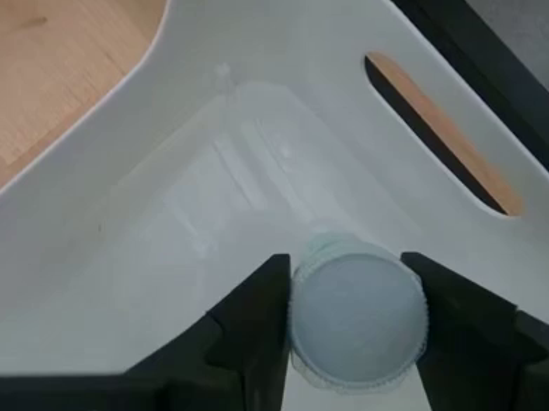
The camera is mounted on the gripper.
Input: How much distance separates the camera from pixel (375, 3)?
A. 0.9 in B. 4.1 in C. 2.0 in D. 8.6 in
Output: B. 4.1 in
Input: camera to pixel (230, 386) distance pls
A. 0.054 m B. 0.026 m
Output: A. 0.054 m
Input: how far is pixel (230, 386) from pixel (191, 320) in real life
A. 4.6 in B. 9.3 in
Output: A. 4.6 in
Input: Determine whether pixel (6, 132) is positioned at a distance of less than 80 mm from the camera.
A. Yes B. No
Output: B. No
